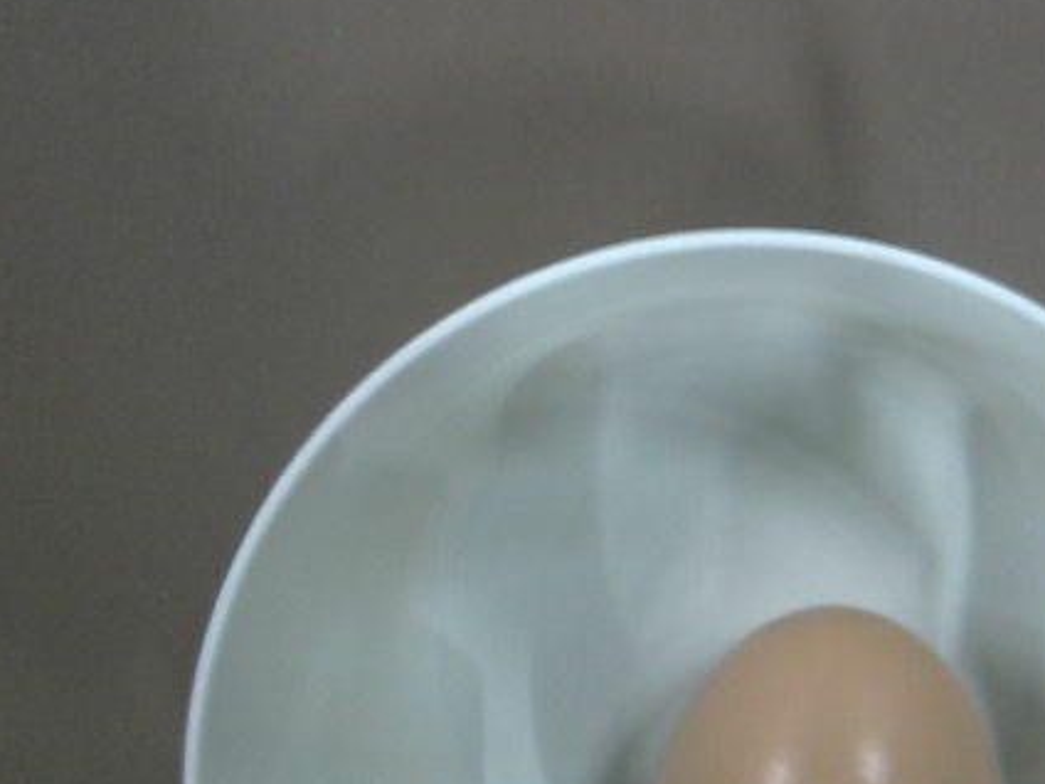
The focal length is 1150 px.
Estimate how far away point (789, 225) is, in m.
0.165
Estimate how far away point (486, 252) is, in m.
0.165
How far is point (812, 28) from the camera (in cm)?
16.4
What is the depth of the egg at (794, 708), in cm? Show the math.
Real size ≈ 3.7 cm
Edge pixels: (688, 708), (972, 708)
Size in pixels = 972 - 688 = 284 px
Distance from the camera = focal length * real size / size in pixels = 1150 * 3.7 / 284 = 15.0 cm
